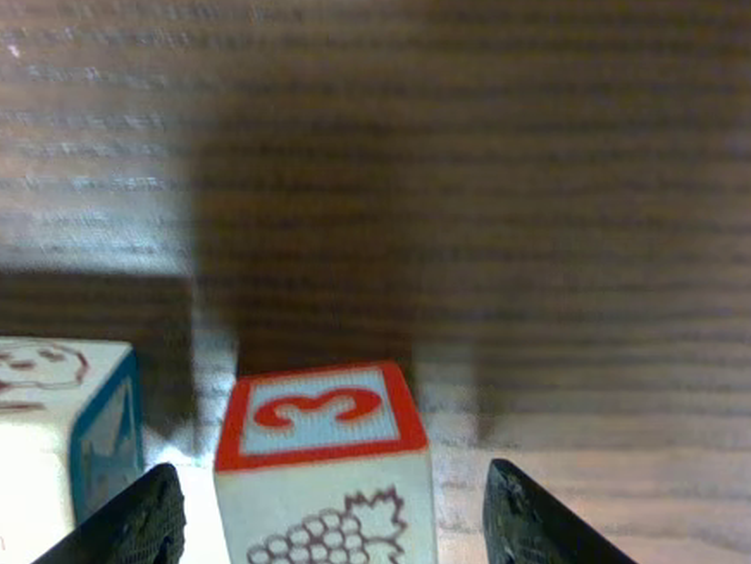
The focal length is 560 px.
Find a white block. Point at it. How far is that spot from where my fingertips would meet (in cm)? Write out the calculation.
Where the fingertips would meet: at (322, 512), depth ≈ 9.5 cm
White block: at (322, 466), depth ≈ 7.7 cm
Forward = object depth - fingertip depth = 7.7 - 9.5 = -1.8 cm
Right of the fingertips ≈ 0.0 cm
Down from the fingertips ≈ -1.3 cm
Total distance = sqrt(forward^2 + right^2 + down^2) = sqrt((-1.8)^2 + 0.0^2 + (-1.3)^2) = 2.2 cm
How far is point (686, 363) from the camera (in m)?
0.103
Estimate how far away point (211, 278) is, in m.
0.096
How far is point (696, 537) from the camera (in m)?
0.115
